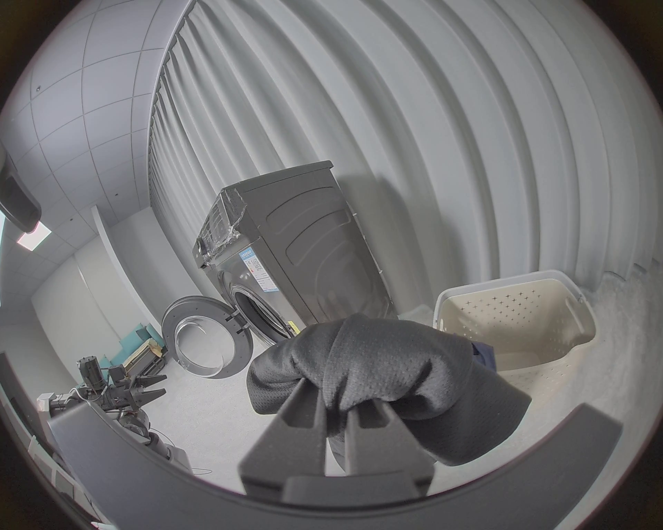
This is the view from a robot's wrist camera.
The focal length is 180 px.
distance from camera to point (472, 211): 20.1 in
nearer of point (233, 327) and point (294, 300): Point (294, 300)
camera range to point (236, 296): 25.1 in
